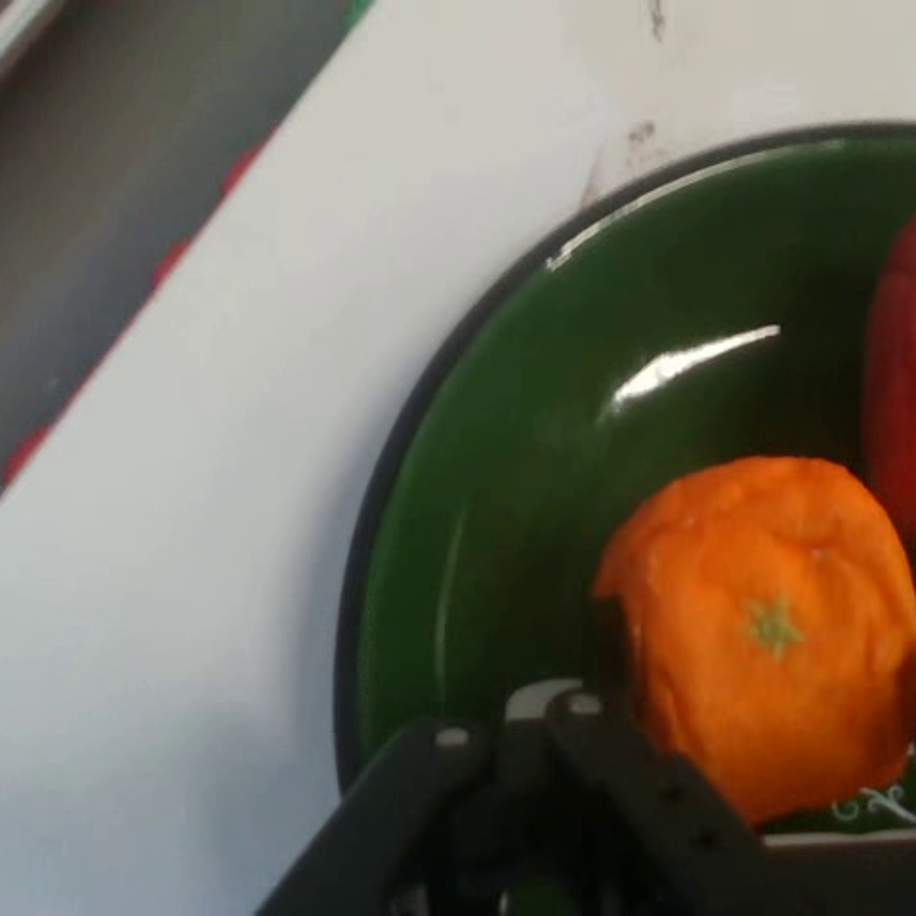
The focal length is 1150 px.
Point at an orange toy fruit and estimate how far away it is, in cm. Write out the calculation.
Position in the image: (762, 581)
Endpoints: (712, 469), (831, 801)
Size in the image = sqrt((831 - 712)^2 + (801 - 469)^2) = 353 px
Physical size ≈ 5.3 cm
Depth = focal length * physical size / size in the image = 1150 * 5.3 / 353 = 17.3 cm
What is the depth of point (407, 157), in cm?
27.4
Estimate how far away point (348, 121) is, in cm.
27.6
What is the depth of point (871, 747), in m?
0.159
